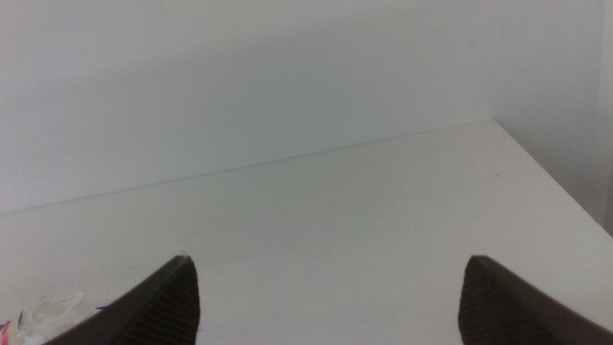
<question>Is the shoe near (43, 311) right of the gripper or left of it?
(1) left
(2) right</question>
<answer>1</answer>
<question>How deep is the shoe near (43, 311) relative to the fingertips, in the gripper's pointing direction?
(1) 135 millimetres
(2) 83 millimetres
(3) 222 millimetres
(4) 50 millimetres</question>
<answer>3</answer>
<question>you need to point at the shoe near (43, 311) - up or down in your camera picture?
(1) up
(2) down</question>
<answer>2</answer>
